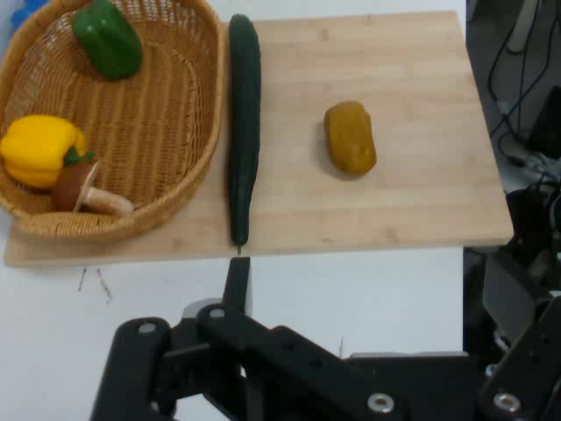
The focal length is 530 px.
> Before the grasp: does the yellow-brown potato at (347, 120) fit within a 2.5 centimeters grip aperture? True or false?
false
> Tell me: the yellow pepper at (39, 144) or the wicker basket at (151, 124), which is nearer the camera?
the yellow pepper
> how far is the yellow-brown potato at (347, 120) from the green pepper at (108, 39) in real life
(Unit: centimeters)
30.9 centimeters
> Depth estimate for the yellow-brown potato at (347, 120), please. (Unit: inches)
24.0 inches
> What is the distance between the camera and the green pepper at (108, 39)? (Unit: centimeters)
65.2 centimeters
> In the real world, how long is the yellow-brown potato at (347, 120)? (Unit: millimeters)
89 millimeters
